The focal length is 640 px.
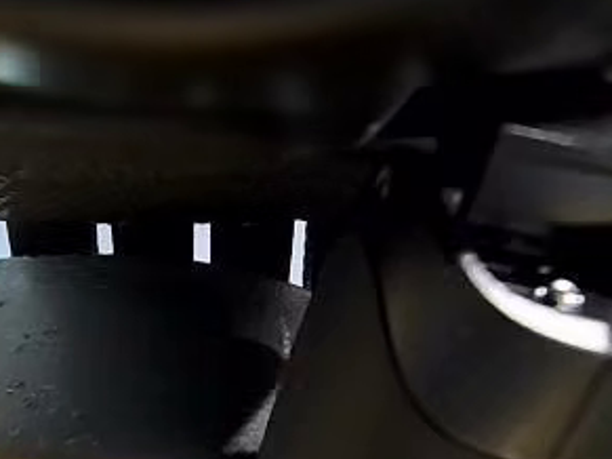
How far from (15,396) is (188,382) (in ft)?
0.082

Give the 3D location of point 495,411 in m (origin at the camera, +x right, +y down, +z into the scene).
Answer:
(0.016, 0.016, 0.056)

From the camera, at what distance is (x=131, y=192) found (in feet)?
0.251

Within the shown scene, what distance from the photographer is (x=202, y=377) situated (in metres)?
0.080

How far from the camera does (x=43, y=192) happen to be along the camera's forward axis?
0.256ft

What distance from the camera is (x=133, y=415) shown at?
77 mm

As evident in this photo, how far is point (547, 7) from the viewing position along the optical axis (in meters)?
0.052

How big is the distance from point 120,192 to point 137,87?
26 mm

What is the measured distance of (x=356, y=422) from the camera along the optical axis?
0.198 ft

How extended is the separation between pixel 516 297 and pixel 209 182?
0.034 m

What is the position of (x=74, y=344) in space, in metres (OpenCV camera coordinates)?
(-0.032, 0.016, 0.084)

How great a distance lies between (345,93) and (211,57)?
0.011m

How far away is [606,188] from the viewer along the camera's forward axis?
0.059m

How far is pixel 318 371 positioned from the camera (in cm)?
6.4

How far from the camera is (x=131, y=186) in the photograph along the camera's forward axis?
0.074 m

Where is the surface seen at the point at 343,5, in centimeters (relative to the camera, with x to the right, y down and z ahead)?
(0.2, -1.6, 5.2)
